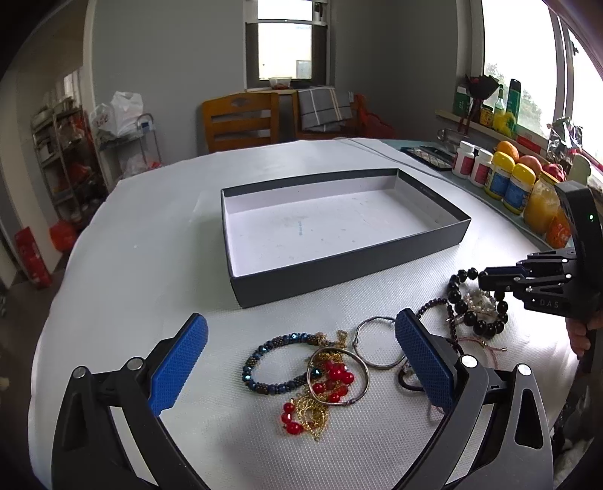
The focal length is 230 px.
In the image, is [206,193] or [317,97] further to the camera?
[317,97]

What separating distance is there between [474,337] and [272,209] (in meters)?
0.294

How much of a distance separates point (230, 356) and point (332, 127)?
1.272m

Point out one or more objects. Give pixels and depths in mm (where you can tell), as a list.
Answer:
- blue bead bracelet (263, 362)
- dark flat case (426, 154): 571 mm
- wooden chair (241, 120): 1085 mm
- large dark bead bracelet (478, 323)
- shallow grey box (339, 264): 201 mm
- silver ring bangle (377, 345)

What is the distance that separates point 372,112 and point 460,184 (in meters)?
1.007

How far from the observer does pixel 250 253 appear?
25.4cm

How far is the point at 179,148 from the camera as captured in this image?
1.104 meters

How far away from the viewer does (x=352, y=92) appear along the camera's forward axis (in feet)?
3.547

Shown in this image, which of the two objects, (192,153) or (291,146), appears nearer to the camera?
(291,146)

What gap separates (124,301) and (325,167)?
426 mm

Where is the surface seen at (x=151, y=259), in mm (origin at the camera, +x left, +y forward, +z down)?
(188, 248, 13)

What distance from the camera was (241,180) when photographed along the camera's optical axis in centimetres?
41.6

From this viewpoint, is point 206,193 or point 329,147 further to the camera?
point 329,147

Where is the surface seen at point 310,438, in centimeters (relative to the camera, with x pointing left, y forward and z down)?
(-0.6, 11.6, 12.5)

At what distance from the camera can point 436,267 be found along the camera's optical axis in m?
0.237

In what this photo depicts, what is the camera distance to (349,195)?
359mm

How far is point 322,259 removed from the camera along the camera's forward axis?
0.620ft

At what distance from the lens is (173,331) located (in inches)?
6.96
